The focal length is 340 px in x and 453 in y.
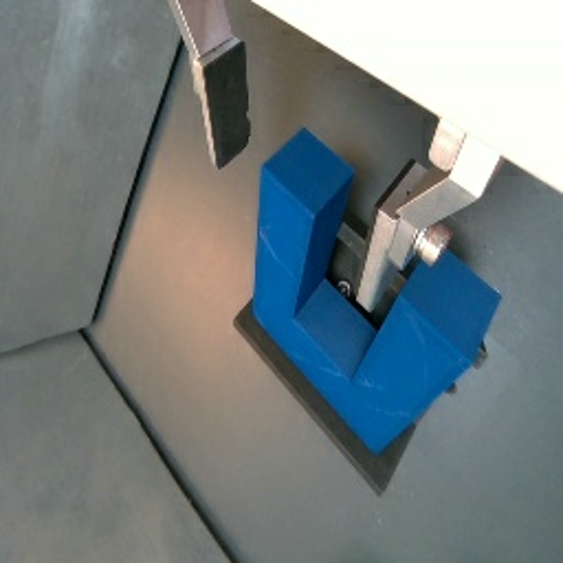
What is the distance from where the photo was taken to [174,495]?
303 mm

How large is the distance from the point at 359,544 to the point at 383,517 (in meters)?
0.025

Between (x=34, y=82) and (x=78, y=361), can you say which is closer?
(x=34, y=82)

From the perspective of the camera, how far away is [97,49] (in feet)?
0.861

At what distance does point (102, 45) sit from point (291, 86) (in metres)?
0.150

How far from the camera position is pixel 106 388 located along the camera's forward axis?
0.337 meters

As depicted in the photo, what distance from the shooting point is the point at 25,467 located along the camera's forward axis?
306mm

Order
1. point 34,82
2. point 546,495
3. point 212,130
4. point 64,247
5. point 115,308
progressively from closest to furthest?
point 212,130 < point 546,495 < point 34,82 < point 64,247 < point 115,308

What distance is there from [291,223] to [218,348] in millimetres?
155

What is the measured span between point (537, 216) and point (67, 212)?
0.347 metres

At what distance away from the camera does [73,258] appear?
12.55 inches

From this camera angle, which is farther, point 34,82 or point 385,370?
point 34,82

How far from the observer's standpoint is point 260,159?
0.831 feet

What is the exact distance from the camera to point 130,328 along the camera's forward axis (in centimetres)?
33.0

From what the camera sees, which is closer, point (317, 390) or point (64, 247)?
point (317, 390)

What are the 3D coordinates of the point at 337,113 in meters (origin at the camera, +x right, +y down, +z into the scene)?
(0.041, -0.083, 0.225)

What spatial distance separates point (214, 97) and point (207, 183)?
0.144 meters

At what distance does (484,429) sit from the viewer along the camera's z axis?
200 mm

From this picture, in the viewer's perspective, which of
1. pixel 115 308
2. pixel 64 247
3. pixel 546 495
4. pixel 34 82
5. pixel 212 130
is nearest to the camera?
pixel 212 130

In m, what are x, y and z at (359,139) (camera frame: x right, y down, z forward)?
(0.054, -0.068, 0.220)

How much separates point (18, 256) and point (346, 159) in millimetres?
295

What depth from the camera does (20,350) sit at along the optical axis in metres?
0.347

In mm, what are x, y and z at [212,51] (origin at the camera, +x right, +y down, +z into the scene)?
(-24, -65, 128)
